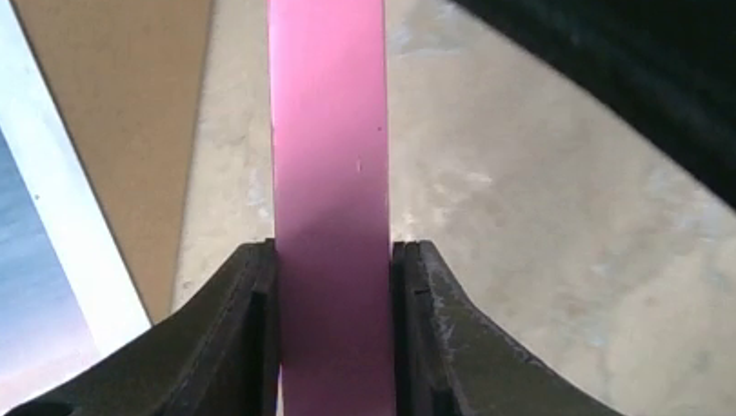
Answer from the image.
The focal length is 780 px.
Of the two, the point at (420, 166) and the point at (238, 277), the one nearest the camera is the point at (238, 277).
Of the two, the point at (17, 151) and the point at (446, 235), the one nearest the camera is the point at (17, 151).
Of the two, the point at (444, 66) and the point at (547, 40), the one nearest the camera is the point at (547, 40).
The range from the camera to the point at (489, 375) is 9 cm.
